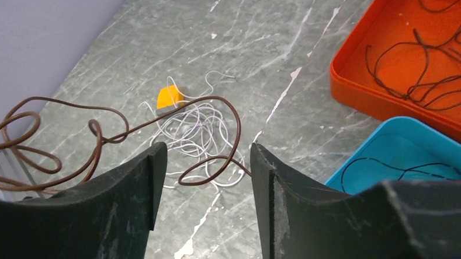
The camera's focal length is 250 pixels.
Q1. If the image were cropped to keep only x < width / 2, would the part of the teal bin at 406,152 be cut out?
A1. Yes.

Q2. Is there more horizontal room between the orange tray at 396,15 and the right edge of the photo than between it and the left edge?
A2. No.

Q3. With pixel columns counted from the left edge, is the teal bin at 406,152's column minus the centre column negative or positive?
A3. Positive.

